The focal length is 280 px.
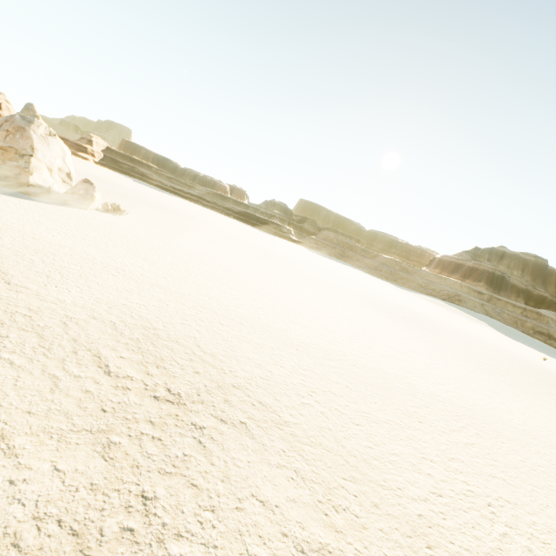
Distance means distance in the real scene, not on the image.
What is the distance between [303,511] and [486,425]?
26.6ft

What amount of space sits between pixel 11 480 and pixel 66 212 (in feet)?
50.4

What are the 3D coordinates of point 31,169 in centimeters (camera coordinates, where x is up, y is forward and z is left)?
(582, 1495, 1325)

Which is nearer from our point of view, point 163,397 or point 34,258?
point 163,397

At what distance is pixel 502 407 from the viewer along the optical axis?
1090cm

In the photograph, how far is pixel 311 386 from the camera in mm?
6801

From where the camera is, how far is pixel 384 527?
382cm

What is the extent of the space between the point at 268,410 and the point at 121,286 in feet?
18.9

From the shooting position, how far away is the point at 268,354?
755 cm

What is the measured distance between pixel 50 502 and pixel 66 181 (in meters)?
20.0

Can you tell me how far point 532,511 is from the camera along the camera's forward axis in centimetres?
541

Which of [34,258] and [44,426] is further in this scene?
[34,258]

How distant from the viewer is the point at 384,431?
6.12 m

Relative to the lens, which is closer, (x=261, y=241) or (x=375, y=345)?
(x=375, y=345)

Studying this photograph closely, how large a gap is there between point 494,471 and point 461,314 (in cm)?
6614

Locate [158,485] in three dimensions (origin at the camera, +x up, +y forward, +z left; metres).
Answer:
(-2.40, 3.23, 1.39)

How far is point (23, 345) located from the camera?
450 centimetres

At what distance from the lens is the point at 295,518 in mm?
3473

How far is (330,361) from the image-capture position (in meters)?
8.73

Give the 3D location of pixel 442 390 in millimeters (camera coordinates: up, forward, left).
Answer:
(-4113, 10164, -6019)

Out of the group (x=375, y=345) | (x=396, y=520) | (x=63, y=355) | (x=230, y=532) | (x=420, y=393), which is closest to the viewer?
(x=230, y=532)

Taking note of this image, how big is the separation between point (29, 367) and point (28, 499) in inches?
83.0

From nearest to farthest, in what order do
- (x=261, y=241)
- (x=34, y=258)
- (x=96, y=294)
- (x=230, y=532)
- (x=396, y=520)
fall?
(x=230, y=532) → (x=396, y=520) → (x=96, y=294) → (x=34, y=258) → (x=261, y=241)
